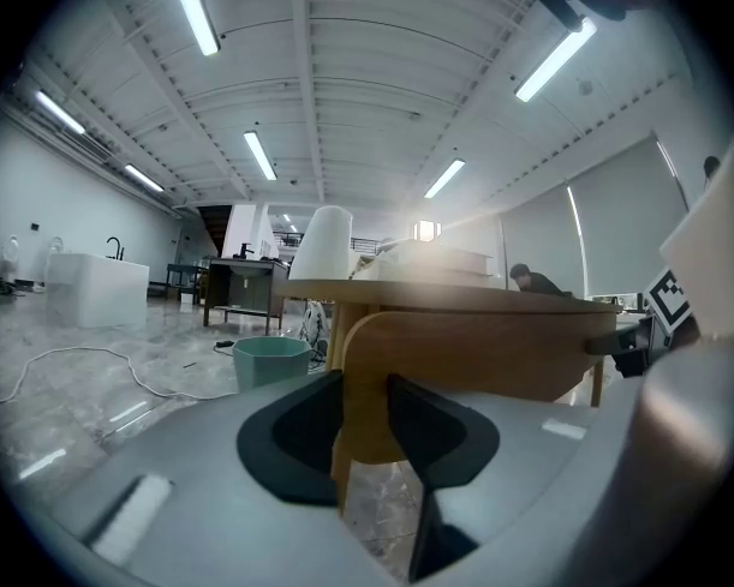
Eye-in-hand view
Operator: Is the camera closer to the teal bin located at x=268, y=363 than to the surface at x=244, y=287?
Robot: Yep.
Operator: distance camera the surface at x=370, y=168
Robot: Looks like 301.8 centimetres.
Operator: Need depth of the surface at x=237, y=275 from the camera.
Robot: The depth is 184.6 centimetres.
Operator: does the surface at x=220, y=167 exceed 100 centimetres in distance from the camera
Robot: Yep.
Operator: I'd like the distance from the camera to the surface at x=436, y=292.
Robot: Roughly 11.3 centimetres from the viewpoint.
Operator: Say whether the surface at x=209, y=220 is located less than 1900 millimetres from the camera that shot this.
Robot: Nope.
